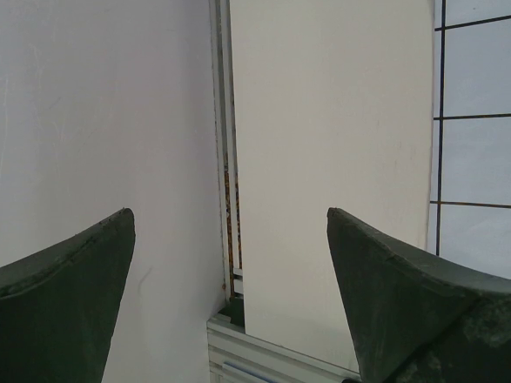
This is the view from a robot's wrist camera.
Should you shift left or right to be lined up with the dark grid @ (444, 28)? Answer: Right.
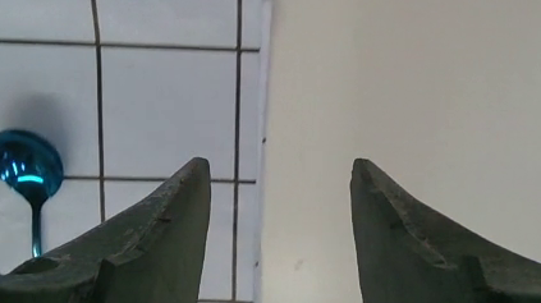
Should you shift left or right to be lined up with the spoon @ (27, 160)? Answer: Left.
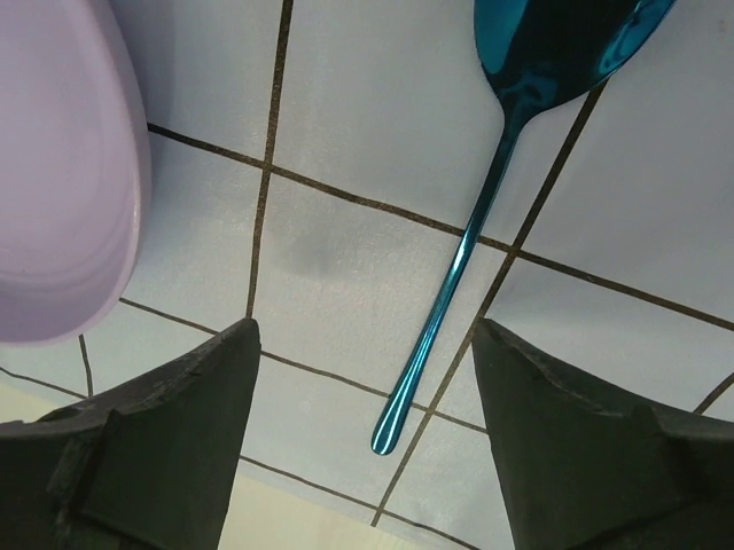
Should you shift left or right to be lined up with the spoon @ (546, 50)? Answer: Right.
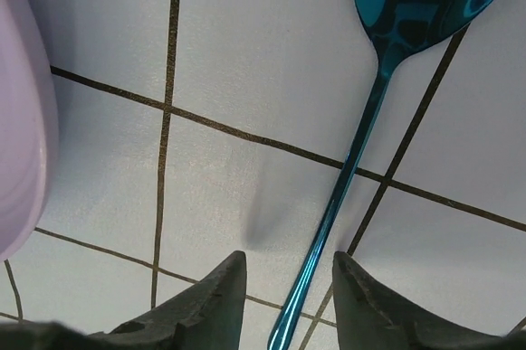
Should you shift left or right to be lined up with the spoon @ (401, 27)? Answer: Right.
